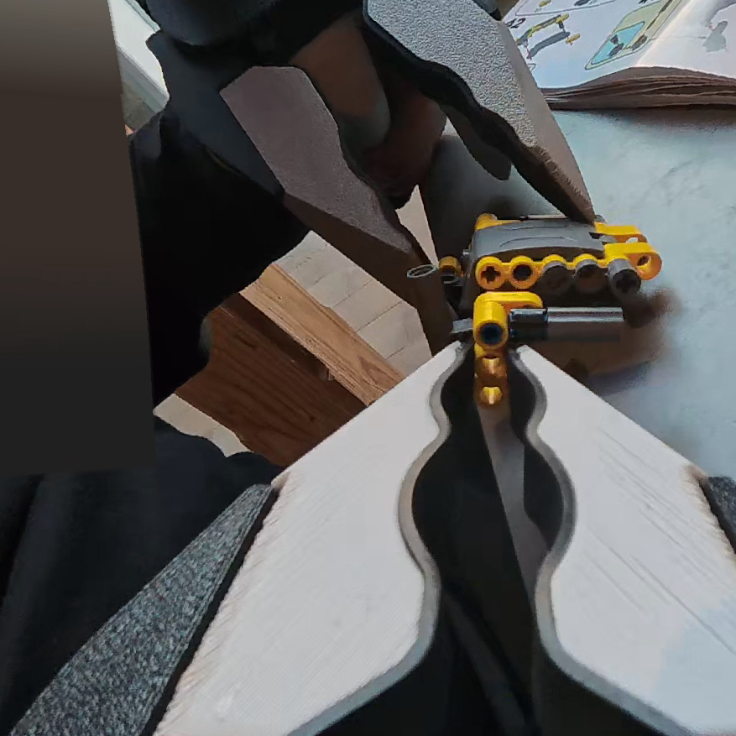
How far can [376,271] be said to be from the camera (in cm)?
20.1

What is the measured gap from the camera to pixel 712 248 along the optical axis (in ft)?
0.550

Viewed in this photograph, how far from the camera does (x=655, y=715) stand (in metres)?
0.059

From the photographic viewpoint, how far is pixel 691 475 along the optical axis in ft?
0.293

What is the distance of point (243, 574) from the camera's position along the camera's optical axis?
3.27 inches

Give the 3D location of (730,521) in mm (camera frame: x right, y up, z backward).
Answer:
(48, -21, -80)

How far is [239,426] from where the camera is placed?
1019mm

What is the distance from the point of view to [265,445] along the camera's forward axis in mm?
1044

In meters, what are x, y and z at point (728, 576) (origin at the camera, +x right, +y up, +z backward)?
(0.043, -0.025, -0.072)

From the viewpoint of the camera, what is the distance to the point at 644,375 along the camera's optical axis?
6.23 inches

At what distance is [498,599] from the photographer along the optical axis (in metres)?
0.152
